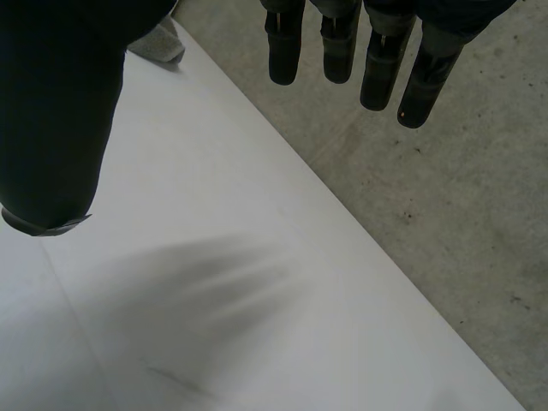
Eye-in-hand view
**Is distance camera to the point at (224,209) smaller than 0.2 m? Write 1 for yes and 0 for no.**
0

**Of the point at (53,289) and the point at (503,213), which has the smaller depth?**
The point at (53,289).

**Is the point at (519,31) farther from the camera than the point at (200,233), or is it the other way around?**
The point at (519,31).

**Work out how far the point at (397,372) is from the point at (53,289). Give it in meters.**
0.325 m.

**What's the 3D distance the point at (200,233) to the point at (224,209) (meters)?**
0.060 m.

**Camera distance of the point at (361,371) (meters)?**
0.307 m.

